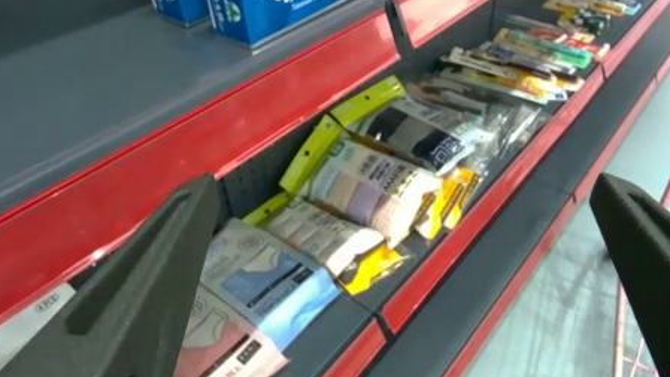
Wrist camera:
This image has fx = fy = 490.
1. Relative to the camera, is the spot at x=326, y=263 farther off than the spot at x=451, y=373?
No
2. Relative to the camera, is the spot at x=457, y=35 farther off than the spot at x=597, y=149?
No
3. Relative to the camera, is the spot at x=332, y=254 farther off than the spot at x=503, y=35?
No
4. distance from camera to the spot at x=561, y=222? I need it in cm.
129.4 centimeters
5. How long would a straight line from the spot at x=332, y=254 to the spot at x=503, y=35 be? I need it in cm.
82.9 centimeters
